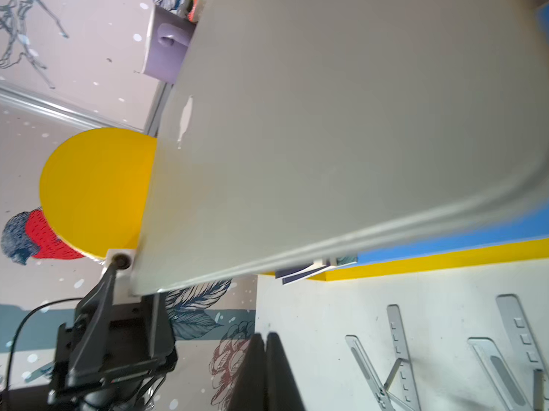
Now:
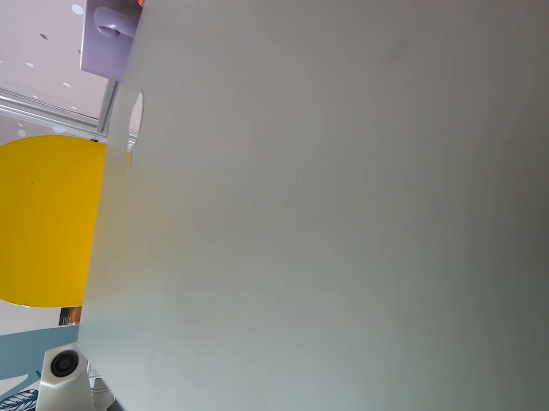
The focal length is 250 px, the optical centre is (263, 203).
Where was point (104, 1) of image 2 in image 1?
[165, 20]
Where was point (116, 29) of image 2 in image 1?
[173, 38]
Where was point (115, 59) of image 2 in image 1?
[169, 63]
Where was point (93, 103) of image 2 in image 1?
[140, 116]
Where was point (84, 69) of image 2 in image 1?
[145, 73]
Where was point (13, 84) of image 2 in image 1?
[81, 101]
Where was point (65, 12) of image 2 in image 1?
[128, 40]
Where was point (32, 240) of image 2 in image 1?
[97, 203]
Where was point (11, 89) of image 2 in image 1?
[79, 104]
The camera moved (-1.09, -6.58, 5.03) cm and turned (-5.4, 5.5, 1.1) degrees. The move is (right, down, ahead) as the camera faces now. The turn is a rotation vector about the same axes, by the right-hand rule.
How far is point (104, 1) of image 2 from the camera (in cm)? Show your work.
Match in image 1: (165, 20)
Lens distortion: small, but non-square pixels can throw off triangulation
Estimated depth: about 21.9 cm
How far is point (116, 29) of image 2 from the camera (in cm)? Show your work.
Match in image 1: (173, 38)
Lens distortion: small, but non-square pixels can throw off triangulation
Estimated depth: about 21.4 cm
